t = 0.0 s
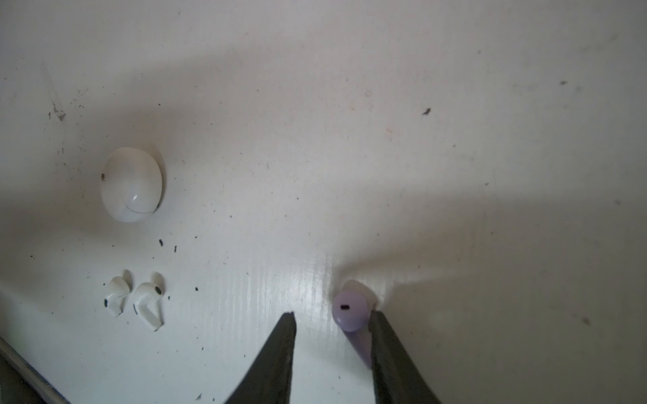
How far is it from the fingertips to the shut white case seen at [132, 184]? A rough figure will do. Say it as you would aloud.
fifteen centimetres
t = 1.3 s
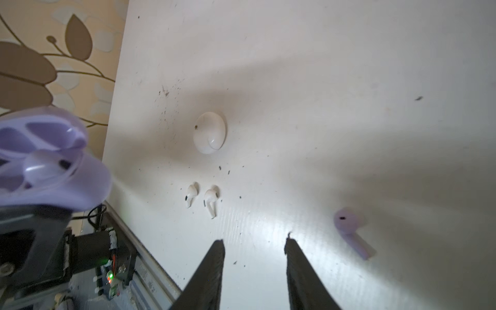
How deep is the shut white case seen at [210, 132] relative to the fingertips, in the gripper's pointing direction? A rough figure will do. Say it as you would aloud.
thirteen centimetres
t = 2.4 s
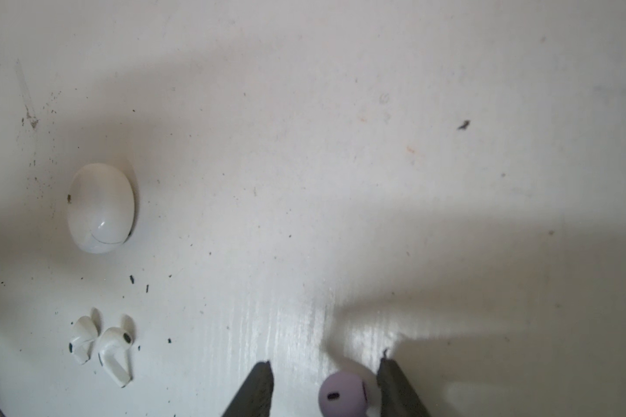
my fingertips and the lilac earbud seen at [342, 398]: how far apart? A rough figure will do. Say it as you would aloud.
one centimetre
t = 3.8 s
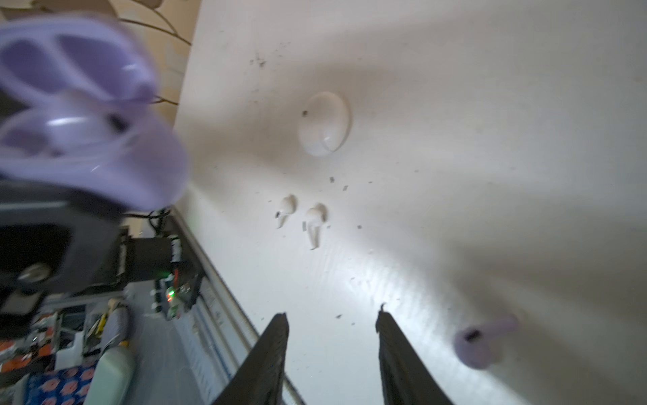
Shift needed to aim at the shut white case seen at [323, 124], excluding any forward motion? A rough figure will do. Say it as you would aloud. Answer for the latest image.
zero centimetres to the left, five centimetres up
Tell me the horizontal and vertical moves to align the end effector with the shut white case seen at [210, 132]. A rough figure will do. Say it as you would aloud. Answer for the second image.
five centimetres to the left, one centimetre up
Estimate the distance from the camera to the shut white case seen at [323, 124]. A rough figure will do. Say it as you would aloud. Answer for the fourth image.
eighteen centimetres
